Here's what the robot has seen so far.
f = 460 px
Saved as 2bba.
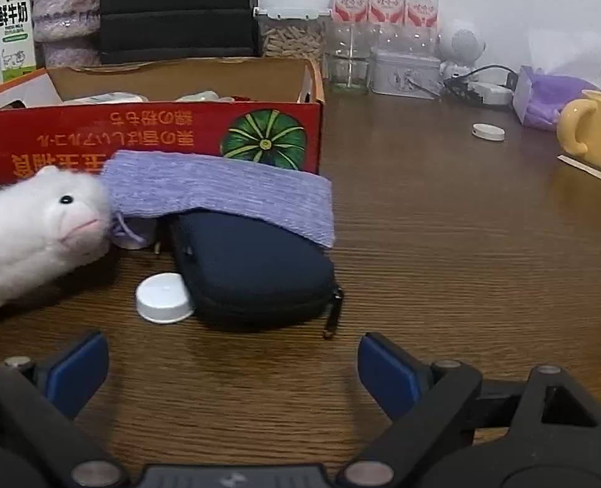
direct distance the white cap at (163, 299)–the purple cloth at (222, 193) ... 6.6 cm
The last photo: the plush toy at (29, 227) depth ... 18.1 cm
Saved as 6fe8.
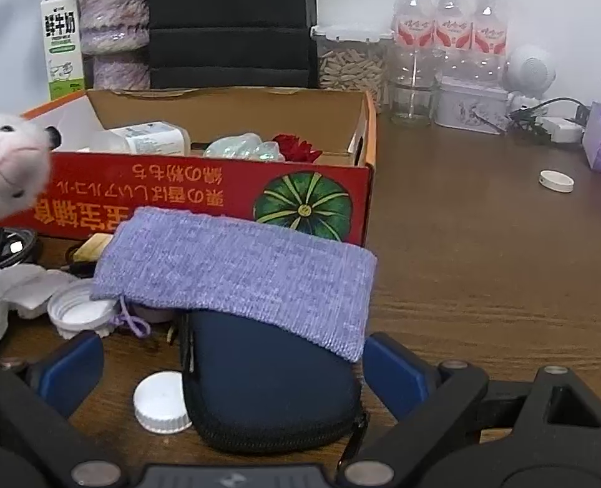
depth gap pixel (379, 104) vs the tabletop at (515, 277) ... 36.6 cm
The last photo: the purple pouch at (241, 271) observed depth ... 21.9 cm
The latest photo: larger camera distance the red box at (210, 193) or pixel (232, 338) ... The red box at (210, 193)
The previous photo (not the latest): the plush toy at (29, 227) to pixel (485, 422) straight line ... 19.0 cm
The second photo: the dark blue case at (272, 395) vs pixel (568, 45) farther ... Pixel (568, 45)
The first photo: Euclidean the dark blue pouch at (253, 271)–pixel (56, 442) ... 14.3 cm
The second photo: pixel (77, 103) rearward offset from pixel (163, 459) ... 29.5 cm
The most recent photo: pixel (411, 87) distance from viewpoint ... 62.1 cm
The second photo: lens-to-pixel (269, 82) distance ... 65.6 cm
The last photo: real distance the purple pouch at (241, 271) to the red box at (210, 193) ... 7.8 cm
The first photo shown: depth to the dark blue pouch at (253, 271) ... 20.1 cm
